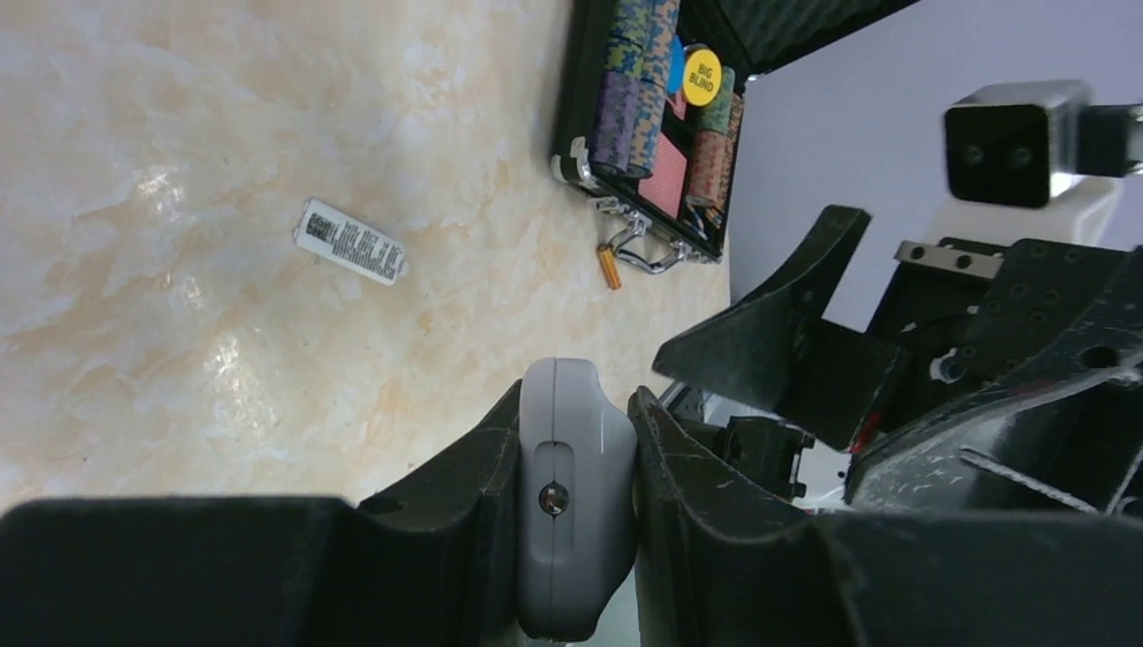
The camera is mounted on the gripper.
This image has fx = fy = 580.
Any idea how wide the small labelled tag at (x=330, y=235) is?
Around 2.3cm.

Of the yellow chip at (x=704, y=68) and the small labelled tag at (x=330, y=235), which has the smaller depth?
The small labelled tag.

What's your best estimate of how long the small labelled tag at (x=330, y=235) is?
Around 5.8cm.

how far is it the small labelled tag at (x=330, y=235) to the yellow chip at (x=704, y=68)
Around 41.3cm.

